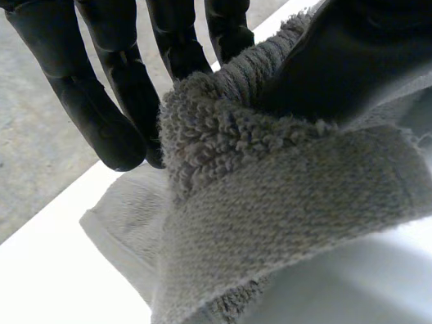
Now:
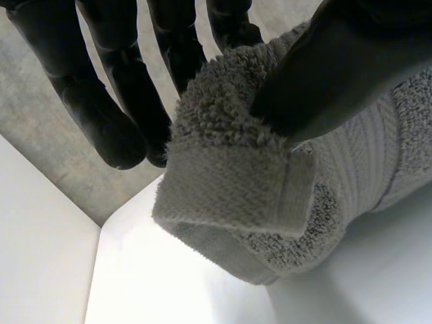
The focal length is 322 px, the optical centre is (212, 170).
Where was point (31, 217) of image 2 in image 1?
out of view
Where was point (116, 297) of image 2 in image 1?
out of view
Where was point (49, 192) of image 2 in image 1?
out of view
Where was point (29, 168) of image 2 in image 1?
out of view
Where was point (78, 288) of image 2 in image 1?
out of view
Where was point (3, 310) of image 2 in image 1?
out of view
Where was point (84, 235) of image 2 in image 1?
out of view
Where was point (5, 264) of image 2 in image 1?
out of view
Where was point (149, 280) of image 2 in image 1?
out of view
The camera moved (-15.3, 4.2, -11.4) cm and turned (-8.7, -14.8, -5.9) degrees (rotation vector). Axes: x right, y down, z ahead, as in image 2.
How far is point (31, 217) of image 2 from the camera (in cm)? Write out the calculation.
In image 1: out of view, so can't triangulate
Depth by eye ~ 55.6 cm
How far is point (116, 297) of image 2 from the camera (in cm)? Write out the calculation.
In image 1: out of view, so can't triangulate
Depth by eye ~ 46.5 cm
